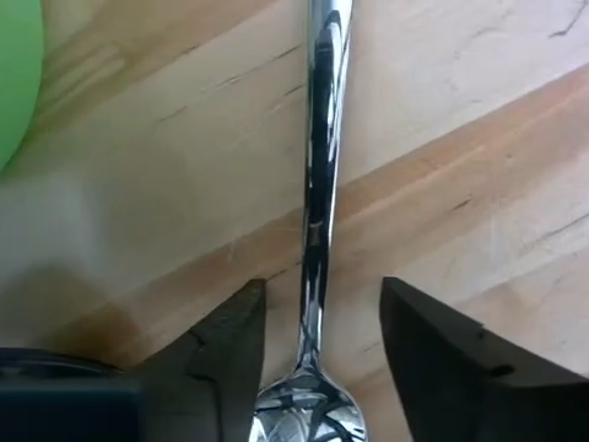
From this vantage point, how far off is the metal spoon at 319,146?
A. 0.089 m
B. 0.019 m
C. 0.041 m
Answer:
A. 0.089 m
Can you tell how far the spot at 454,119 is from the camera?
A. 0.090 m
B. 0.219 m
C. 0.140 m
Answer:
A. 0.090 m
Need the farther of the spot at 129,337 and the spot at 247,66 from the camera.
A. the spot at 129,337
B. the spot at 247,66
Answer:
A. the spot at 129,337
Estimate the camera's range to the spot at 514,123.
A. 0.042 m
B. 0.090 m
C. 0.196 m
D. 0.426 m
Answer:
B. 0.090 m
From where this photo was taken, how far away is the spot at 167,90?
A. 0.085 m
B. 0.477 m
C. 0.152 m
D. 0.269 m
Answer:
A. 0.085 m
